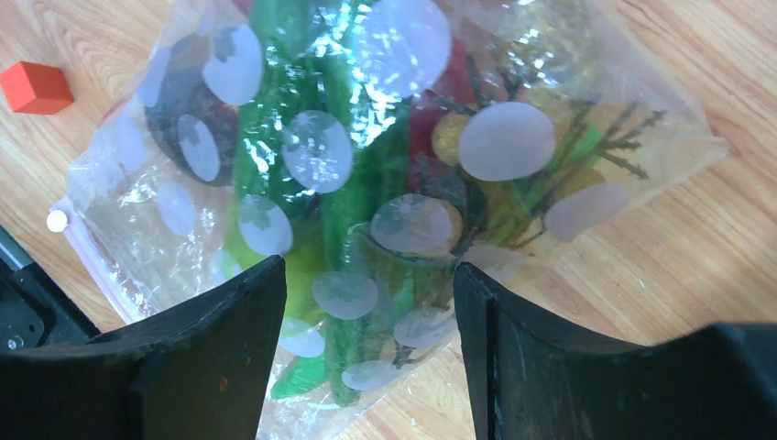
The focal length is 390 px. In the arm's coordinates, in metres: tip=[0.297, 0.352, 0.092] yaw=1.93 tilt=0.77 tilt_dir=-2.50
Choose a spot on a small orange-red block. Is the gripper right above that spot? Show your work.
Small orange-red block: at (33, 82)
Where the gripper would land: (368, 265)
Error right in the image ~ -0.243 m
Error up in the image ~ 0.092 m
Image right, in the arm's axes = (cos(yaw), sin(yaw)) = (cos(1.93), sin(1.93)) = (-0.352, 0.936)
Image up, in the arm's axes = (-sin(yaw), cos(yaw)) = (-0.936, -0.352)
Move = error right * image right + error up * image up = -0.243 * (-0.352, 0.936) + 0.092 * (-0.936, -0.352) = (-0.001, -0.260) m
Target = tip + move = (0.297, 0.352) + (-0.001, -0.260) = (0.296, 0.092) m
Distance to move = sqrt((-0.001)**2 + (-0.260)**2) = 0.260 m
Lined up (within 0.02 m)? 0.260 >= 0.02, so no
